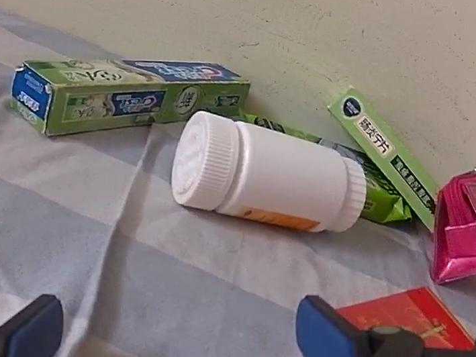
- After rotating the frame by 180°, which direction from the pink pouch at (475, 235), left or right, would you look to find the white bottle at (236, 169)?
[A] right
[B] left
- [A] right
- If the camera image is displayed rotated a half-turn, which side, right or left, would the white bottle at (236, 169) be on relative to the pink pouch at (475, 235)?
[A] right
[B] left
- [A] right
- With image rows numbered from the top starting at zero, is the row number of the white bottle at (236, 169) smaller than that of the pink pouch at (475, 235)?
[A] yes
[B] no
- [A] yes
